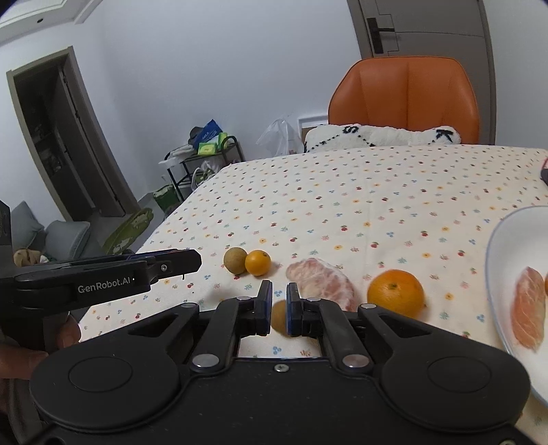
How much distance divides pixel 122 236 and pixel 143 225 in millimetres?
257

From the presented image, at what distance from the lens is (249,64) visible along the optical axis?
146.1cm

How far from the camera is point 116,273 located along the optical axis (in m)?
0.120

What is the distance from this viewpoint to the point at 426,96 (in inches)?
22.28

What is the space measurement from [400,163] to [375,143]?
0.309 meters

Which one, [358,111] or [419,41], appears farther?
[419,41]

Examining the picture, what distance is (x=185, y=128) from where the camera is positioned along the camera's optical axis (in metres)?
1.918

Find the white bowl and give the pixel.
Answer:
(506,246)

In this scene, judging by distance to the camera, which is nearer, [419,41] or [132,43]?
[419,41]

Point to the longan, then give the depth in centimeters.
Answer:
(236,260), 25.1 centimeters

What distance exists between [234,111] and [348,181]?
5.353 feet

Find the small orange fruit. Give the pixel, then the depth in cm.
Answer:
(257, 262), 24.0 cm

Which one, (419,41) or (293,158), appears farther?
(419,41)

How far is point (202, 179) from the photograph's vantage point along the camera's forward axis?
5.634 ft

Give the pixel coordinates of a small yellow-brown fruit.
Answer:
(279, 316)

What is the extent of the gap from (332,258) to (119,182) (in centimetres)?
270.2

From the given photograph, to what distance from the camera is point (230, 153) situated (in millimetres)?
1828

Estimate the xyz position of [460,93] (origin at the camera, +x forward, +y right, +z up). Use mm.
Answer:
(462, 449, 337)

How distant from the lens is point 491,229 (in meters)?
0.201

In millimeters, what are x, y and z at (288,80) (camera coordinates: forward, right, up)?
(1474, 43, 949)

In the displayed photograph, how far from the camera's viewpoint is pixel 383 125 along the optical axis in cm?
69.9
